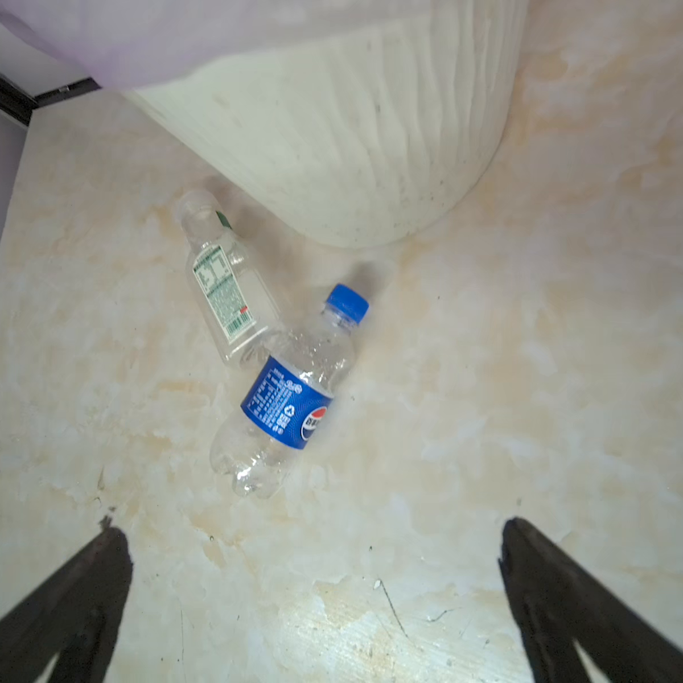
Q: Rotating the picture 90 degrees counterclockwise, which would sit farther left, the Pepsi bottle located at (x=267, y=430) or the blue cap located at (x=343, y=297)?
Options: the Pepsi bottle | the blue cap
A: the blue cap
Q: Looking from the bottom of the picture upward, is the blue cap located at (x=343, y=297) seen earlier than the Pepsi bottle located at (x=267, y=430)?
Options: no | yes
A: no
